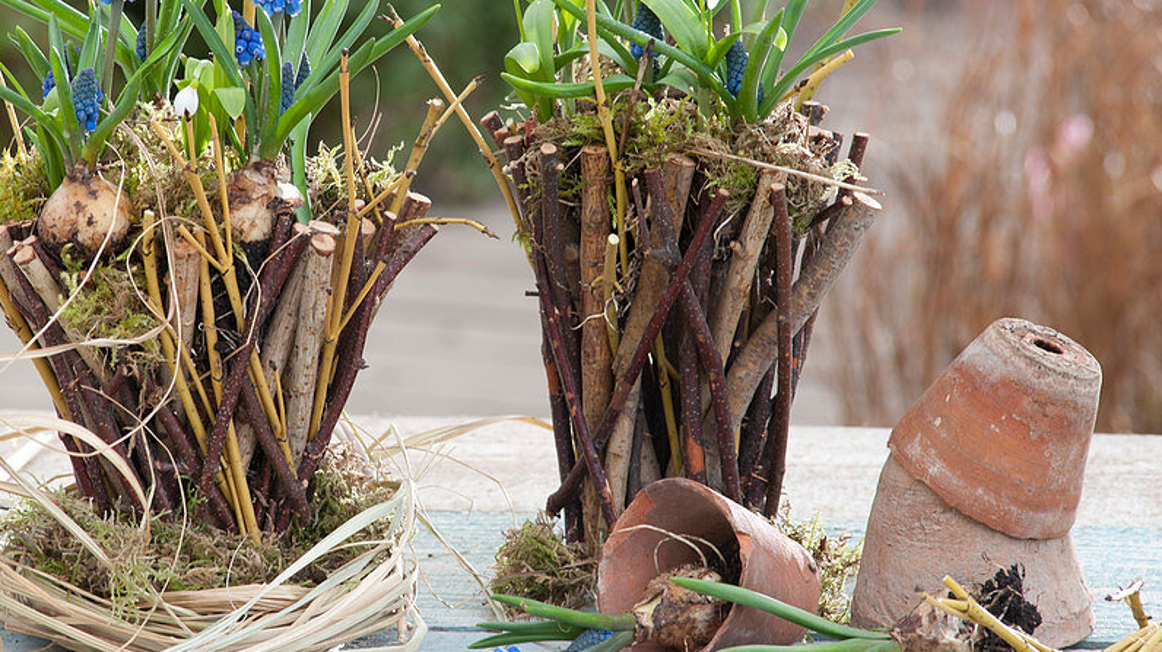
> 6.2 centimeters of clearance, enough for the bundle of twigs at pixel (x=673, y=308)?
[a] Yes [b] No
[b] No
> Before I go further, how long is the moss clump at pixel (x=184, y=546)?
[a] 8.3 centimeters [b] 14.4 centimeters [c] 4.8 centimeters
[b] 14.4 centimeters
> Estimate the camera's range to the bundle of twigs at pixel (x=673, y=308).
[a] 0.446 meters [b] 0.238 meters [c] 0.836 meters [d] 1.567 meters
[c] 0.836 meters
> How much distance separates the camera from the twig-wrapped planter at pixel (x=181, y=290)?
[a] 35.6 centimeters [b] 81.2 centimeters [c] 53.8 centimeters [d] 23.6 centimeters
[b] 81.2 centimeters
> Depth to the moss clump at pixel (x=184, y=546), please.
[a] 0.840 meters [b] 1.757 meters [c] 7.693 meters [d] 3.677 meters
[a] 0.840 meters
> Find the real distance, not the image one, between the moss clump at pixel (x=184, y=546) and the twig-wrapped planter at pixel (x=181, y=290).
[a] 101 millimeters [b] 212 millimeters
[a] 101 millimeters
